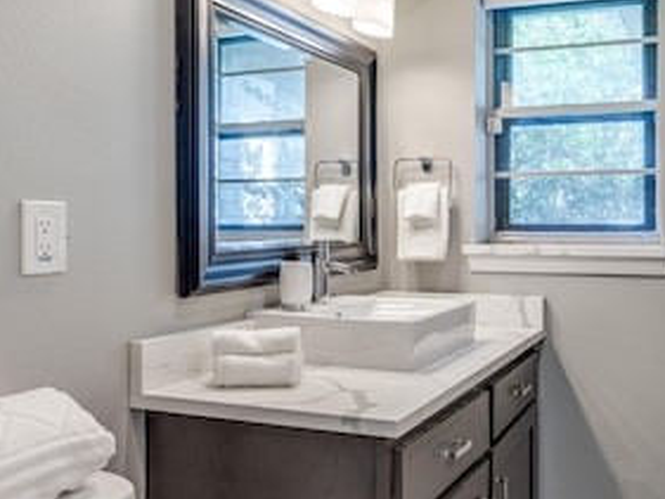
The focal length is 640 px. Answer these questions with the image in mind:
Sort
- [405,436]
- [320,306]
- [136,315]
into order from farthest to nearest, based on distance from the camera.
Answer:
[320,306] → [136,315] → [405,436]

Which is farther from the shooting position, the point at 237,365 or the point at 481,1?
the point at 481,1

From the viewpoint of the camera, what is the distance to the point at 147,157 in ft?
4.56

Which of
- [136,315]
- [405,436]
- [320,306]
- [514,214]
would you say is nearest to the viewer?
[405,436]

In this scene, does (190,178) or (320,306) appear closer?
(190,178)

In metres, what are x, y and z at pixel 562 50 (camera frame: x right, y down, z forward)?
(0.77, -0.67, 2.01)

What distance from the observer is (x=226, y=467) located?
1287 mm

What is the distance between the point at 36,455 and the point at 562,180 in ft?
5.31

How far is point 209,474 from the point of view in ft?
4.28

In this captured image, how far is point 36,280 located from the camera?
1207 mm

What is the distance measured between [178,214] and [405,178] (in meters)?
0.92

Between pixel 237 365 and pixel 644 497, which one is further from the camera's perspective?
pixel 644 497

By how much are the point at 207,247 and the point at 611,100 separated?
4.31 feet

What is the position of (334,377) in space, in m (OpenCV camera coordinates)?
(0.02, 0.27, 1.40)

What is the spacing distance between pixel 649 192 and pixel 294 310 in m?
1.15

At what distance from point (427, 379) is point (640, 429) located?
0.88 m

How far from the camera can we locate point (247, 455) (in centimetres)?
126

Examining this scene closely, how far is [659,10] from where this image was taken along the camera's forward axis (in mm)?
1733

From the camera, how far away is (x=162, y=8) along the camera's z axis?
4.59 feet

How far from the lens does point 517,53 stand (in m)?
2.08

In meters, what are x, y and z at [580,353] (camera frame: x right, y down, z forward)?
(0.76, 0.32, 1.86)

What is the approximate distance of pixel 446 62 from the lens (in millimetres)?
2066

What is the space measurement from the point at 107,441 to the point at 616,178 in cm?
158
